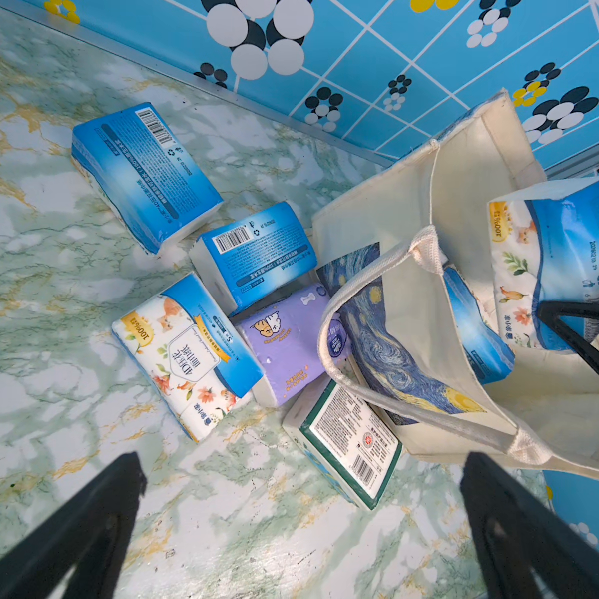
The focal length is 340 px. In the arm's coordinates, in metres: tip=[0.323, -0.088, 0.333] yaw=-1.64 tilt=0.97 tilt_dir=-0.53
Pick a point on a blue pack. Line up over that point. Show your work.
Blue pack: pixel (128, 152)
Where the gripper would land: (130, 433)
Gap right in the picture: about -0.052 m
Gap up in the picture: about 0.254 m
Picture right, in the arm's axes = (cos(yaw), sin(yaw)) = (cos(-1.64), sin(-1.64)) = (-0.069, -0.998)
Picture up, in the arm's axes = (-sin(yaw), cos(yaw)) = (0.998, -0.069)
Move = gap right * picture right + gap up * picture up = -0.052 * (-0.069, -0.998) + 0.254 * (0.998, -0.069) = (0.257, 0.034) m
New position = tip + move = (0.323, -0.088) + (0.257, 0.034) = (0.580, -0.054) m
Length of the move = sqrt(0.257^2 + 0.034^2) = 0.259 m
Lined up to begin with (within 0.02 m)? 0.259 >= 0.02, so no
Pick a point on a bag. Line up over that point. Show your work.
Bag: pixel (547, 419)
Where the gripper would land: (130, 433)
Gap right in the picture: about 0.383 m
Gap up in the picture: about 0.010 m
Picture right, in the arm's axes = (cos(yaw), sin(yaw)) = (cos(-1.64), sin(-1.64)) = (-0.069, -0.998)
Picture up, in the arm's axes = (-sin(yaw), cos(yaw)) = (0.998, -0.069)
Move = gap right * picture right + gap up * picture up = 0.383 * (-0.069, -0.998) + 0.010 * (0.998, -0.069) = (-0.016, -0.383) m
New position = tip + move = (0.323, -0.088) + (-0.016, -0.383) = (0.307, -0.471) m
Length of the move = sqrt((-0.016)^2 + (-0.383)^2) = 0.383 m
Lined up to begin with (within 0.02 m)? 0.383 >= 0.02, so no
